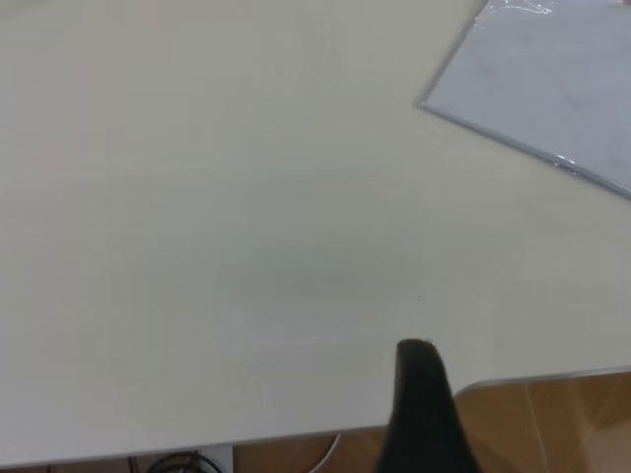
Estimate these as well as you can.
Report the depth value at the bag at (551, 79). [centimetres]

about 57.8 centimetres

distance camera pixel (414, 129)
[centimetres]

about 56.1 centimetres

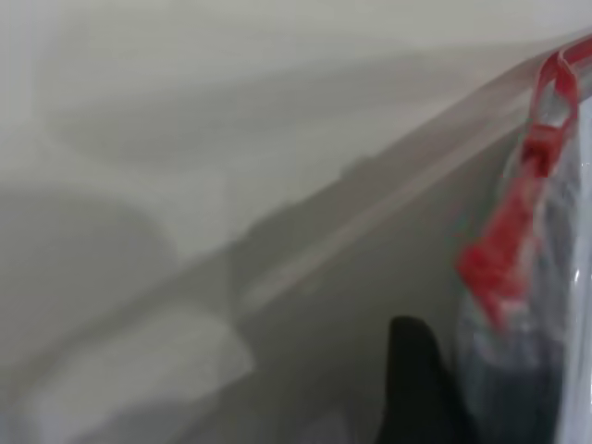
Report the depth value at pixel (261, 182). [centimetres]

about 13.9 centimetres

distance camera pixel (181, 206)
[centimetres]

about 12.4 centimetres

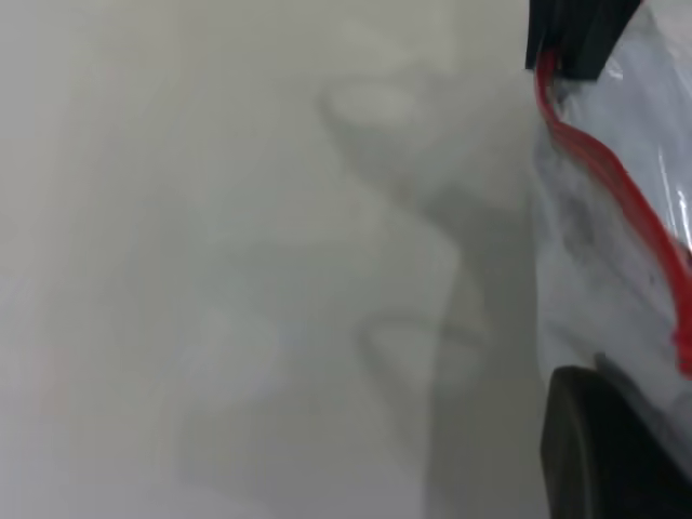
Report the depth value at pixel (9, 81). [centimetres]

about 35.5 centimetres

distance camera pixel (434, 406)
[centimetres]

about 26.1 centimetres

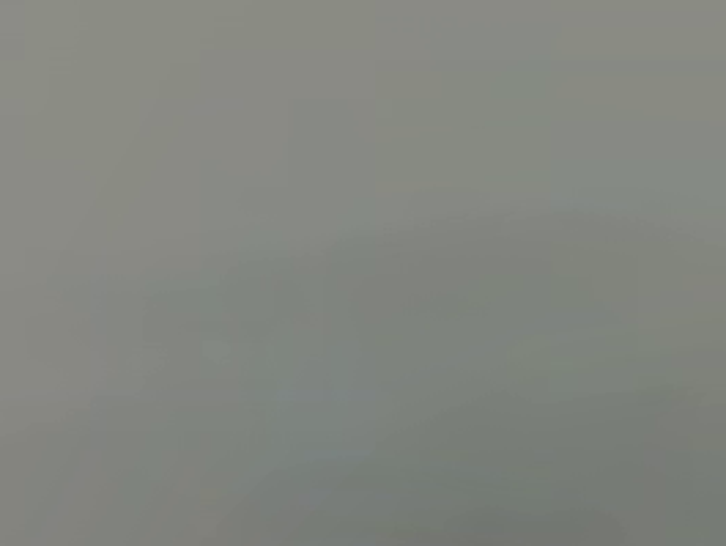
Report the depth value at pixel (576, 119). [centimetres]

about 56.9 centimetres

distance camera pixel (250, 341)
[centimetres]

about 53.5 centimetres

